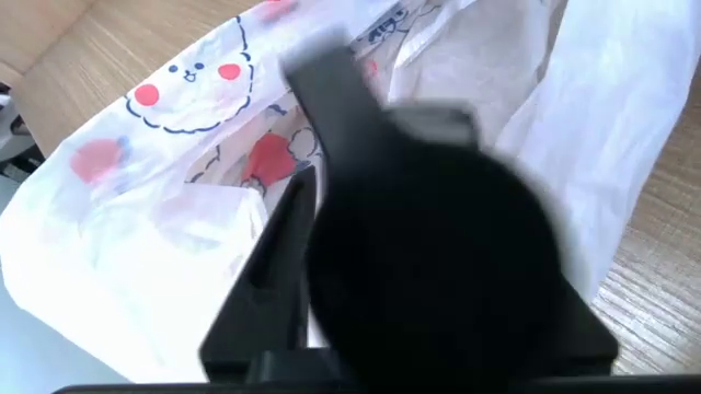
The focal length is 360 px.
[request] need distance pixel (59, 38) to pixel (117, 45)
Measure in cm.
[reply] 10.6 cm
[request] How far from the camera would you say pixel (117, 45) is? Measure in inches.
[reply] 15.8 in
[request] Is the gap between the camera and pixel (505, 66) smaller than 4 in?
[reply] no
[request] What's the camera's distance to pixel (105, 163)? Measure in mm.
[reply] 190 mm
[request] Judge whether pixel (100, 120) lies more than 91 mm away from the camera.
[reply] yes
